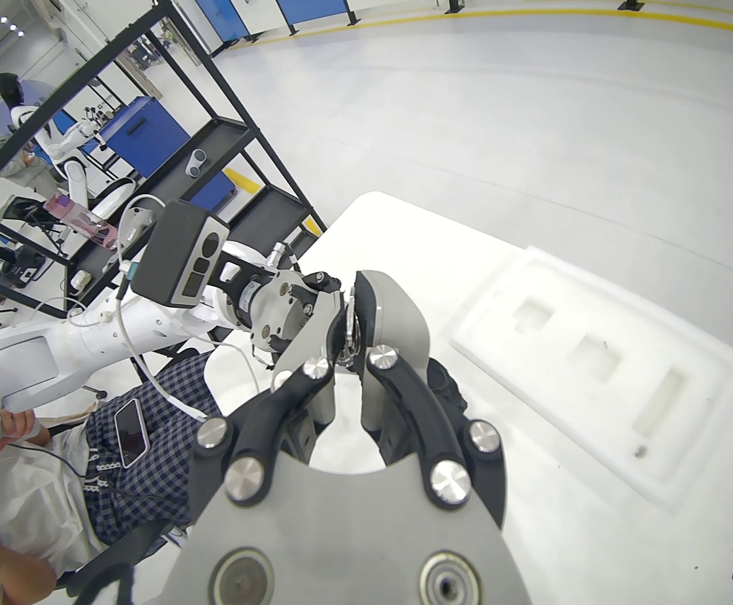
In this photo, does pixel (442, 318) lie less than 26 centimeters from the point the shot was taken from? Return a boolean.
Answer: False
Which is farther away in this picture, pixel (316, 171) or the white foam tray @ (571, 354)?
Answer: pixel (316, 171)
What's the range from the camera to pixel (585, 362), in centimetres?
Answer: 34.1
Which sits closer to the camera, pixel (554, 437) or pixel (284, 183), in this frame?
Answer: pixel (554, 437)
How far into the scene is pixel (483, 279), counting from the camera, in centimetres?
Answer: 47.1
